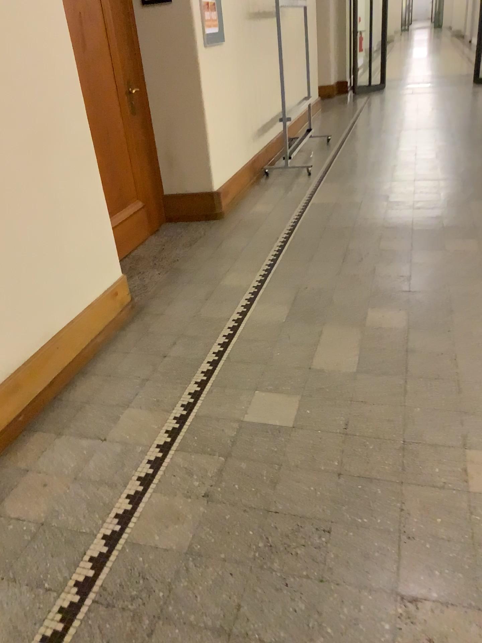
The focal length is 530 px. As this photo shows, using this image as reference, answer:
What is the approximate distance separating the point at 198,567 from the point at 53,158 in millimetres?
1736

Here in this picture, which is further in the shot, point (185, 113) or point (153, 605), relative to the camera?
point (185, 113)

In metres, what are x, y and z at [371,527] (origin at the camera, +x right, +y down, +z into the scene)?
(0.39, 0.63, 1.59)

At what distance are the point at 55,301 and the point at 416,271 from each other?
200cm

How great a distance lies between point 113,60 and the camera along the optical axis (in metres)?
3.51

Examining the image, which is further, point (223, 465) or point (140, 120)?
point (140, 120)

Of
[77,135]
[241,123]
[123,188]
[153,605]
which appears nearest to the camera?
[153,605]

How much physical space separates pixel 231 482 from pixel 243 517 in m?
0.16

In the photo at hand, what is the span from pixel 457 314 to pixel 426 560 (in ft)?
4.71

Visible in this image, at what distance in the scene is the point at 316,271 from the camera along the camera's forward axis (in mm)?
3246

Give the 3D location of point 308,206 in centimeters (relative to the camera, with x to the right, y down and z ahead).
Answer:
(56, -88, 435)

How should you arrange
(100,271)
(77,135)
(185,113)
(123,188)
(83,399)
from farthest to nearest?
(185,113)
(123,188)
(100,271)
(77,135)
(83,399)

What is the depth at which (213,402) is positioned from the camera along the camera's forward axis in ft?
7.27

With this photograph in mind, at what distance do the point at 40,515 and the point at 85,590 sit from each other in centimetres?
35

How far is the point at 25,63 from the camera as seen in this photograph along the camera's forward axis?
6.90ft

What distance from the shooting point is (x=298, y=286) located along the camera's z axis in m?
3.09

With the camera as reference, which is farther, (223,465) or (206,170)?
(206,170)

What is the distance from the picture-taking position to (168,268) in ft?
11.5

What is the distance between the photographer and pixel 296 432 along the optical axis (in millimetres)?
1999

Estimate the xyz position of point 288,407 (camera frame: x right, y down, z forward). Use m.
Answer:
(0.19, 0.37, 2.13)

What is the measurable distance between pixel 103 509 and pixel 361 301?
1710 millimetres

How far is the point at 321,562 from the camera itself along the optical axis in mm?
1507

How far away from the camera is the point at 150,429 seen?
209cm
